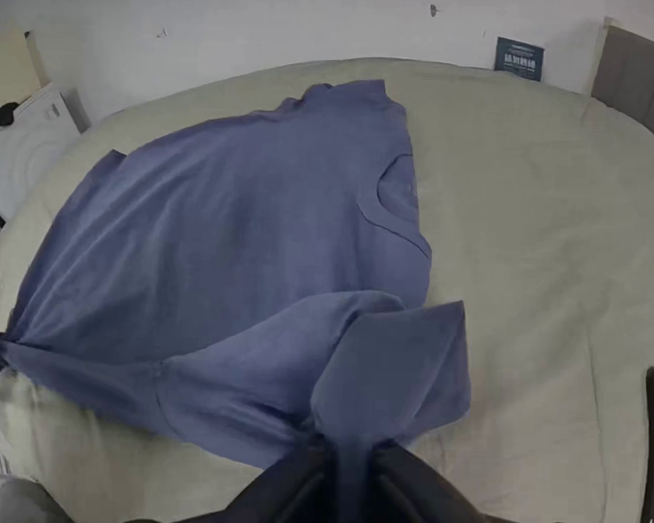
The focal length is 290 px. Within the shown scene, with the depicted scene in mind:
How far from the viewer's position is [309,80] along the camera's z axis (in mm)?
625

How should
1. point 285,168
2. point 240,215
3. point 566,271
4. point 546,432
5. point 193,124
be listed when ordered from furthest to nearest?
point 193,124 > point 285,168 > point 240,215 > point 566,271 > point 546,432

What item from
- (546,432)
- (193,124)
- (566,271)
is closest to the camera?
(546,432)

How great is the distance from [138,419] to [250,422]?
3.80 inches

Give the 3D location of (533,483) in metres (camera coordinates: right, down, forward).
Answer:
(0.126, 0.133, 0.109)

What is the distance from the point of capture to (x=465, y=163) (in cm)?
30.9

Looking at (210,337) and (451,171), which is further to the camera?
(451,171)

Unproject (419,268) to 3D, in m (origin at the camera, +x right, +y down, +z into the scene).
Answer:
(0.070, 0.004, 0.213)

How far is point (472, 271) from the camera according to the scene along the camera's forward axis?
0.704 feet

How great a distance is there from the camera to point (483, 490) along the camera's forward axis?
116 millimetres

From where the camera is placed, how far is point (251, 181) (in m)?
0.31

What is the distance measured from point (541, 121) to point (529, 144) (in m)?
0.14

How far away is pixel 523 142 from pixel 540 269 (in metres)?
0.25

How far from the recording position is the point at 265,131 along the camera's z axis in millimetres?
389

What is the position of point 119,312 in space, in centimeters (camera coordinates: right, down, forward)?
(-19.8, 4.0, 22.9)

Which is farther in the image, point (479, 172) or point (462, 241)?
point (479, 172)

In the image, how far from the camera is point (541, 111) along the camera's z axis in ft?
1.39

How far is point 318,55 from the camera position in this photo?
2.790 ft

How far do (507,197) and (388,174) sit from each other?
129 millimetres

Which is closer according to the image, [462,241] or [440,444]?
[440,444]

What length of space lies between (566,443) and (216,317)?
0.898 ft

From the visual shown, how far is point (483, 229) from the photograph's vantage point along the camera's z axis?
24.1 centimetres

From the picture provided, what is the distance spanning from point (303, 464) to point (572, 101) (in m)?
0.93
